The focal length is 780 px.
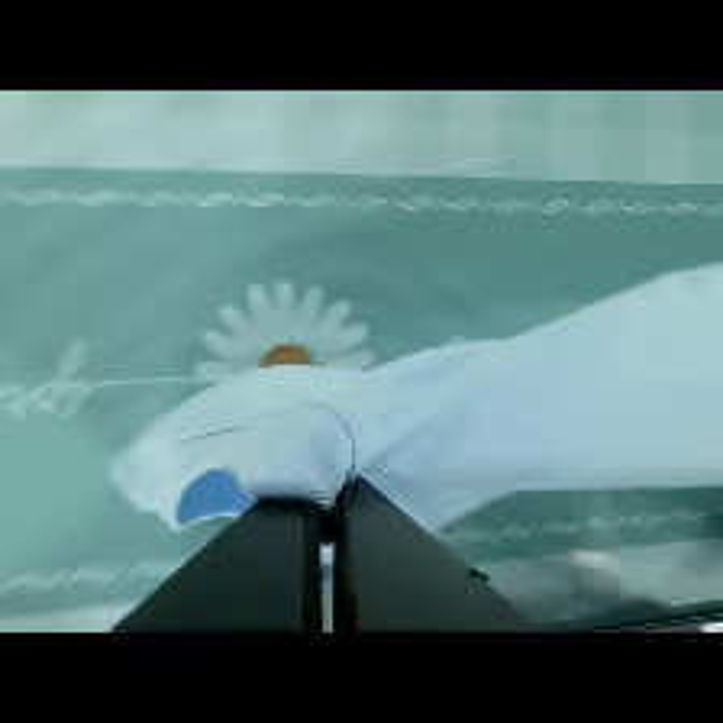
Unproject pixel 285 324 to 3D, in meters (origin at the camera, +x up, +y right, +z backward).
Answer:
(0.032, -0.033, -0.505)

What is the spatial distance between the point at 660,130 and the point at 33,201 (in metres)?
0.447

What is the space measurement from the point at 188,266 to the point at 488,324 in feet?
0.685

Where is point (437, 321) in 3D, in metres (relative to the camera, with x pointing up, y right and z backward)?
(0.036, 0.069, -0.532)

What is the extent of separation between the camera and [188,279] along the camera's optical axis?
1.615 ft

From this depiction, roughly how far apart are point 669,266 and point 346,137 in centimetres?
26.0

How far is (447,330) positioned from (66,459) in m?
0.261

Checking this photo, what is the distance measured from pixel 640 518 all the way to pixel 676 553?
0.131 ft

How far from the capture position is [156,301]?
48.6 centimetres

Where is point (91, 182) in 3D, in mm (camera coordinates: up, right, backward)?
(120, -153, -484)

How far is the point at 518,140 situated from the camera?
0.553 metres

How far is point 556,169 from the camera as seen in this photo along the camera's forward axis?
1.835 feet

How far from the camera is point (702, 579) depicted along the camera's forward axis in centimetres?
57.4

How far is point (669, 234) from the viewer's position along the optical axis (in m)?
0.579

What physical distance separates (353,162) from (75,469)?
26.8cm

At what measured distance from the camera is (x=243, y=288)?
0.500 meters

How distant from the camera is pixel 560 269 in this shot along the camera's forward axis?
21.90 inches

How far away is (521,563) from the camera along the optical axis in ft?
1.760
